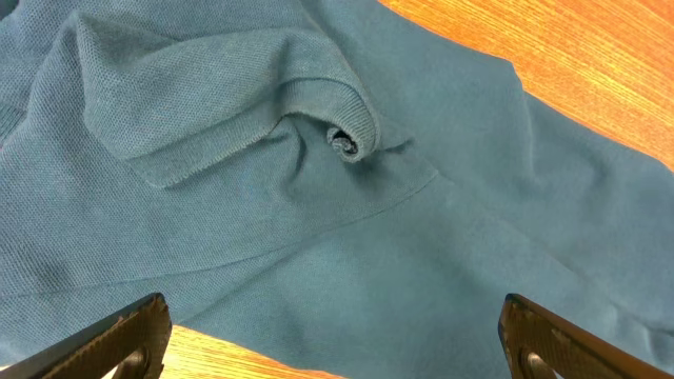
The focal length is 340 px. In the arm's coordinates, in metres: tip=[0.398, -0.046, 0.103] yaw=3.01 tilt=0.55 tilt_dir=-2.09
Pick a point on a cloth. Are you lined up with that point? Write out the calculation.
Cloth: pixel (284, 163)
Going straight down, the gripper lands at: (293, 254)
Gap right in the image: about -0.006 m
Gap up in the image: about 0.054 m
Image right, in the arm's axes = (cos(yaw), sin(yaw)) = (cos(3.01), sin(3.01)) = (-0.991, 0.131)
Image up, in the arm's axes = (-sin(yaw), cos(yaw)) = (-0.131, -0.991)
Move = gap right * image right + gap up * image up = -0.006 * (-0.991, 0.131) + 0.054 * (-0.131, -0.991) = (-0.001, -0.054) m
Goal = tip + move = (0.398, -0.046) + (-0.001, -0.054) = (0.397, -0.100) m
Length of the move = sqrt((-0.001)^2 + (-0.054)^2) = 0.054 m
Lined up (within 0.02 m)? 0.054 >= 0.02, so no
